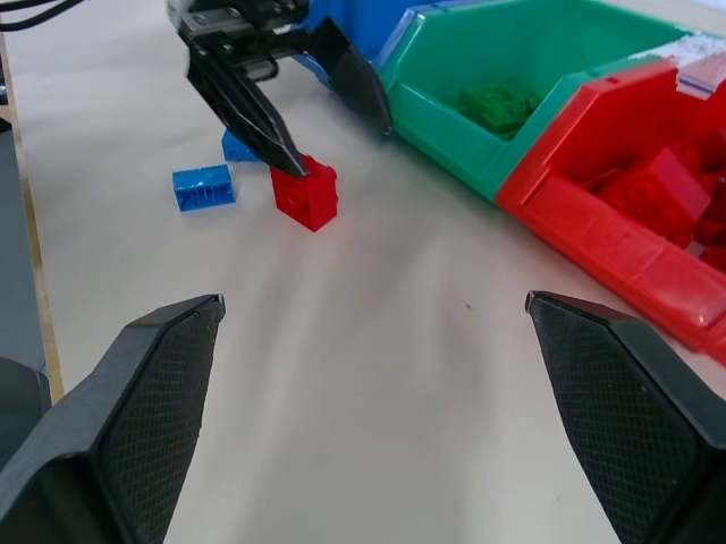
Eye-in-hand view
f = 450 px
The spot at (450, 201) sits 10.3 inches from the camera.
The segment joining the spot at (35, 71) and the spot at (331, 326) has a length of 14.3 inches.
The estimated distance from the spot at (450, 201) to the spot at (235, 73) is 5.3 inches.
